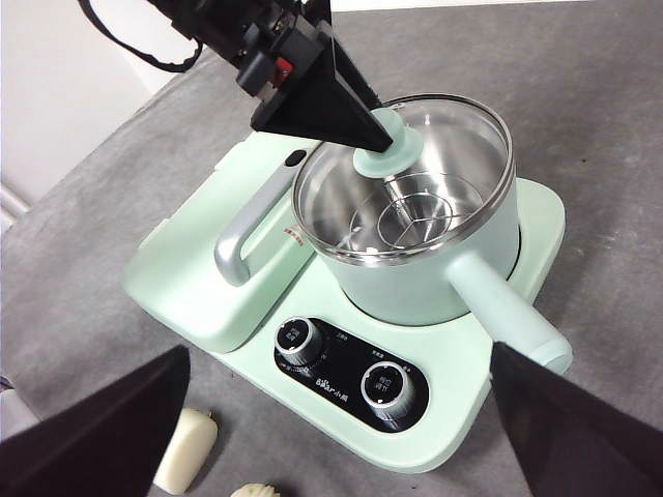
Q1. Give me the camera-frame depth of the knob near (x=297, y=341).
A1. 35.2 cm.

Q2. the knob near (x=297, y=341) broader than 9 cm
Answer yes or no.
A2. No.

